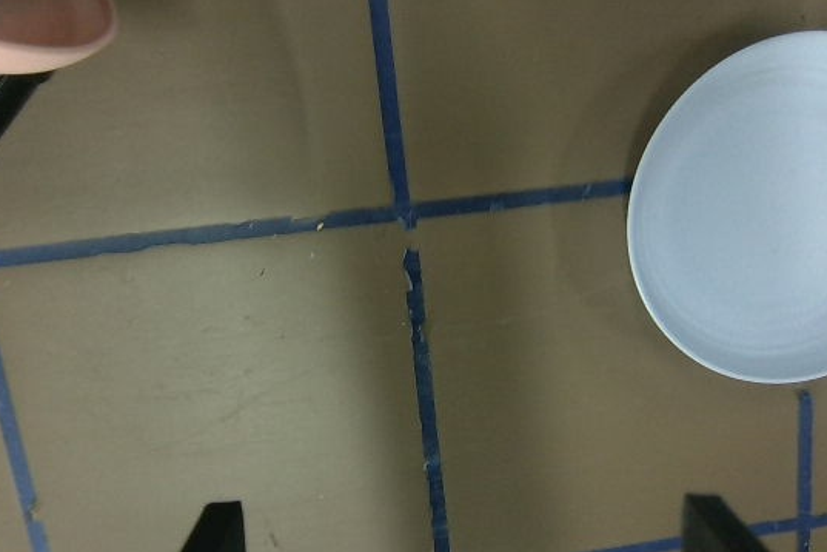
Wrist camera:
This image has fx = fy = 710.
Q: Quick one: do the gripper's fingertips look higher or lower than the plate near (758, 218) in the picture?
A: lower
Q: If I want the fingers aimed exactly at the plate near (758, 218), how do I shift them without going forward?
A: 19.6 cm right / 5.1 cm up
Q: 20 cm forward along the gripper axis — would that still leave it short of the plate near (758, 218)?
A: yes
